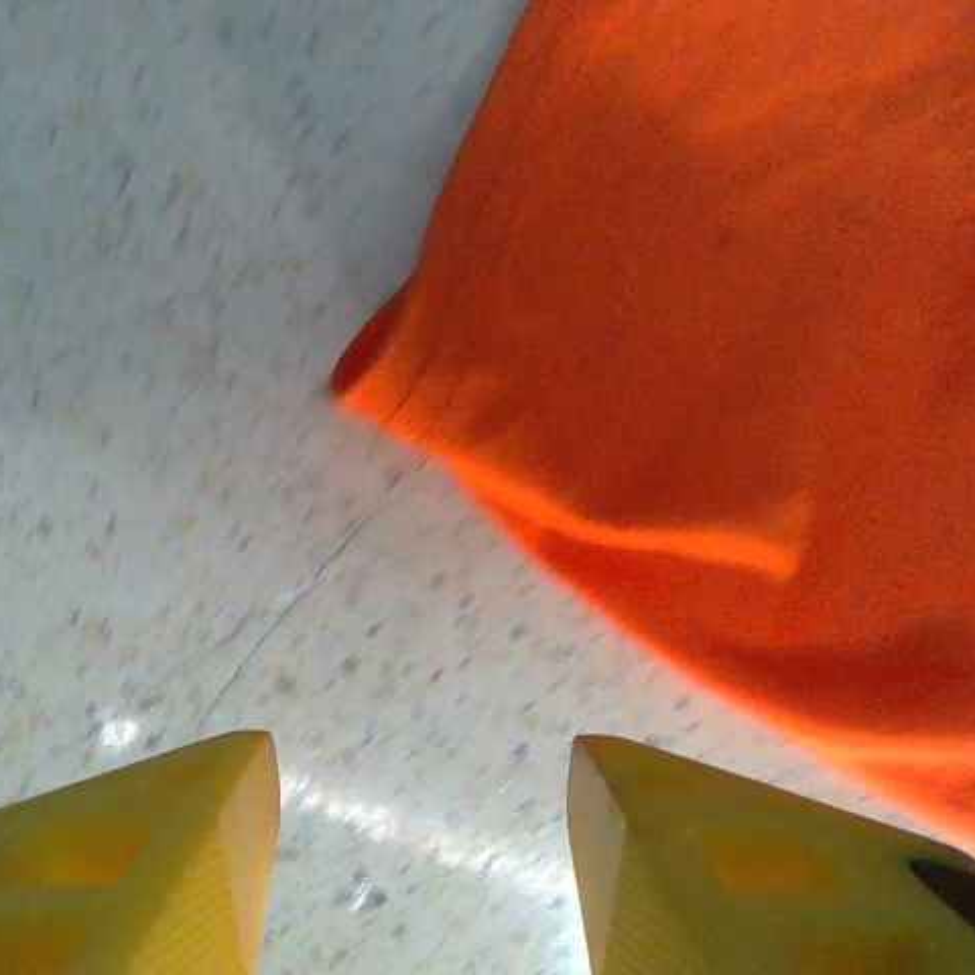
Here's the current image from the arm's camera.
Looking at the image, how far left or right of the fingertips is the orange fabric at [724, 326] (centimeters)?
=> 6.0 centimeters right
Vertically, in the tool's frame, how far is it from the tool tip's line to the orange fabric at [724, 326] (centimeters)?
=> 3.0 centimeters up
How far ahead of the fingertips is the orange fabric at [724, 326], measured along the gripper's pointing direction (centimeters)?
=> Approximately 8.9 centimeters
